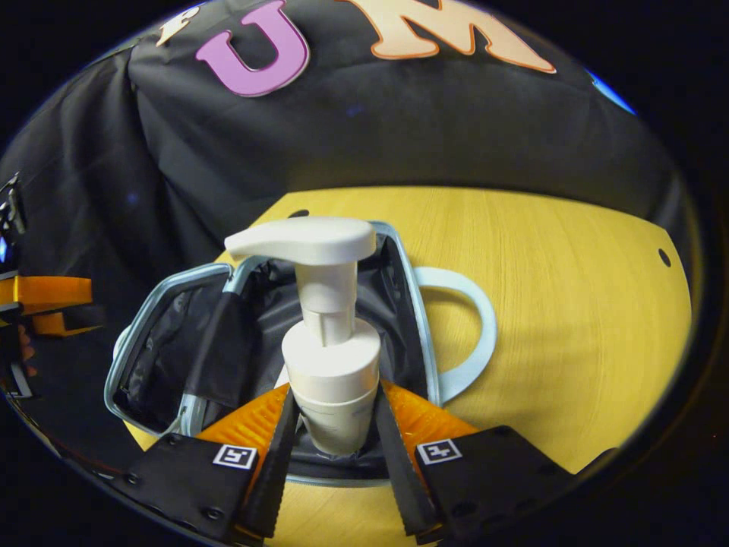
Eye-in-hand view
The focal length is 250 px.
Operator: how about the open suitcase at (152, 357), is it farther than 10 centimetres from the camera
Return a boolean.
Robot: True
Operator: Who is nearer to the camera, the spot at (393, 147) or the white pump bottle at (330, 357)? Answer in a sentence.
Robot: Looking at the spot at (393, 147) and the white pump bottle at (330, 357), the camera sits closer to the white pump bottle at (330, 357).
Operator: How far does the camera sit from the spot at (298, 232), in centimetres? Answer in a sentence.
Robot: Along the camera's viewing axis, the spot at (298, 232) is 7.6 centimetres out.
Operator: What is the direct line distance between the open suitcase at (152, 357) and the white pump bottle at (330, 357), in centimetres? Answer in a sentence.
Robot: The estimated distance from the white pump bottle at (330, 357) to the open suitcase at (152, 357) is 33.5 centimetres.
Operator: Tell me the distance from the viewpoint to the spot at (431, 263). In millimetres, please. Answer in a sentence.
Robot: Seen from the camera, the spot at (431, 263) lies at a depth of 357 millimetres.
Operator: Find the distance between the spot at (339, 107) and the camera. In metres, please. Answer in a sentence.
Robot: The spot at (339, 107) has a depth from the camera of 0.367 metres.
